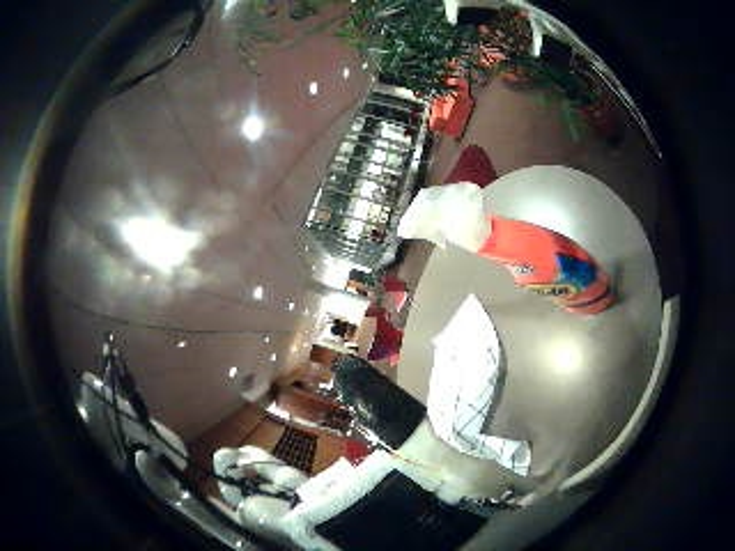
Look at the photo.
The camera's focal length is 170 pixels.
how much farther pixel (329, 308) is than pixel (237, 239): 13.0 feet
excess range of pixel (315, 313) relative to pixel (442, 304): 19.0 feet
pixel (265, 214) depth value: 9.2 feet
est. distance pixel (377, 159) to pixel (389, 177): 2.5 feet
